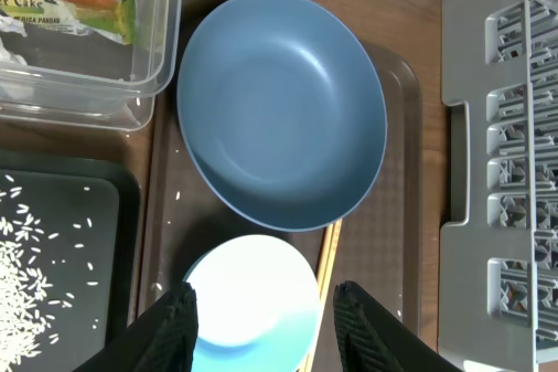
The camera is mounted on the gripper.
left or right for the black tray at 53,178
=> left
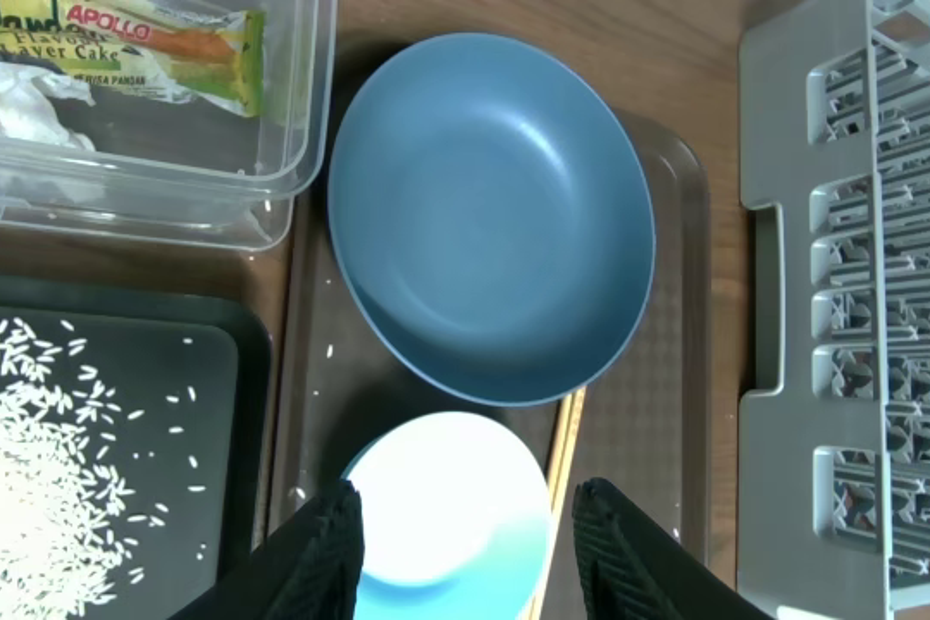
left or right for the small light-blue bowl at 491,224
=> right
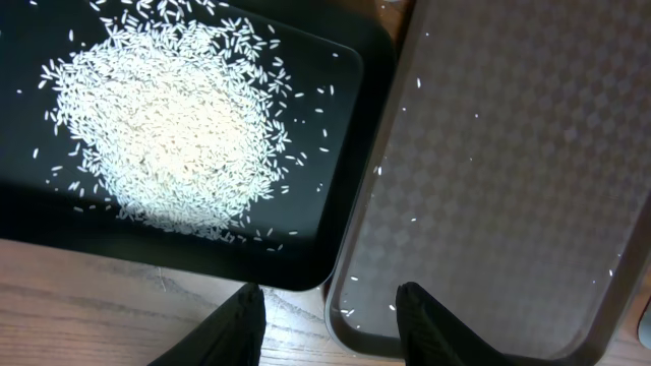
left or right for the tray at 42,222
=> left
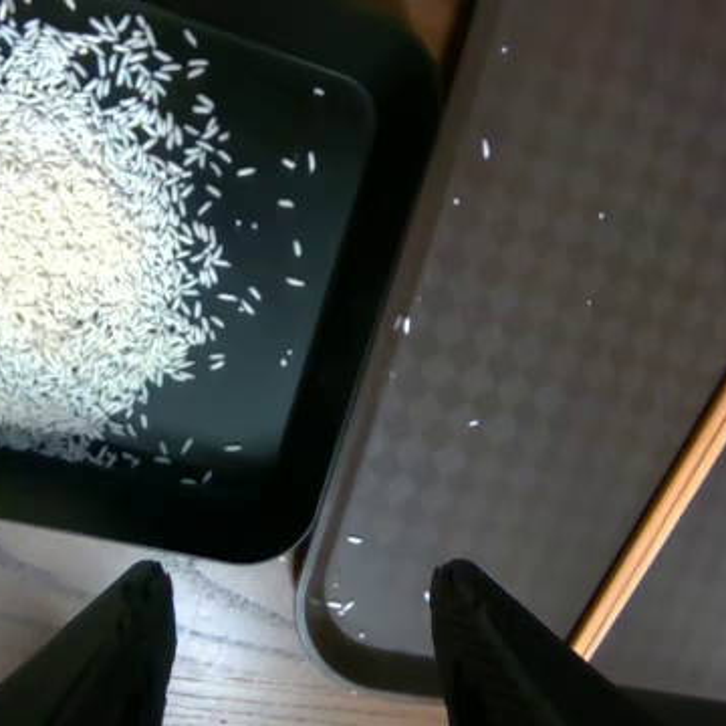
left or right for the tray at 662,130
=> right
